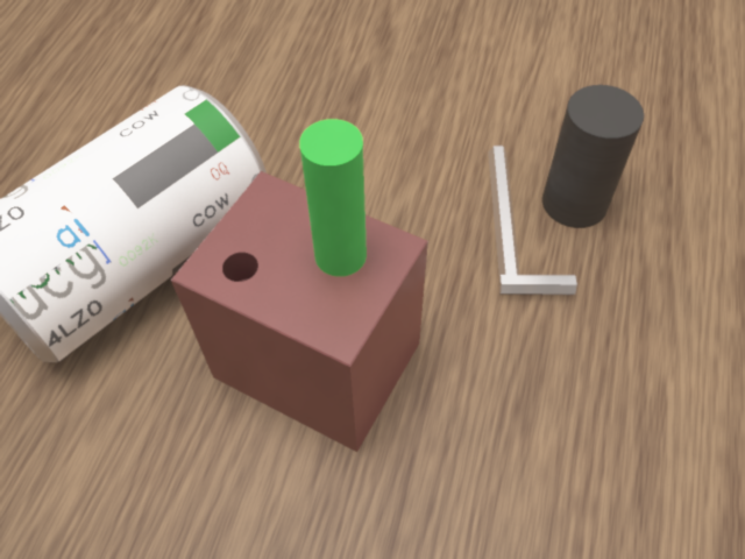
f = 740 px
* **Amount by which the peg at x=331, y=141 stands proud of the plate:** 56 millimeters
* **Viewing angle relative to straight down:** 34°
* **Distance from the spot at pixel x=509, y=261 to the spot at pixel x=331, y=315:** 122 millimeters
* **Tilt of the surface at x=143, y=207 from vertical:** 45°
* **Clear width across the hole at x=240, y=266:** 13 millimeters
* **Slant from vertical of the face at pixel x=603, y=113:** 90°
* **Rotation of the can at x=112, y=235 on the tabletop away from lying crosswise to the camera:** 46°
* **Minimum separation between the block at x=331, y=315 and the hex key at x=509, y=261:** 44 millimeters
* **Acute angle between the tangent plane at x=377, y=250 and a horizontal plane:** 0°
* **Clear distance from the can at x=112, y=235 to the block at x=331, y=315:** 24 millimeters
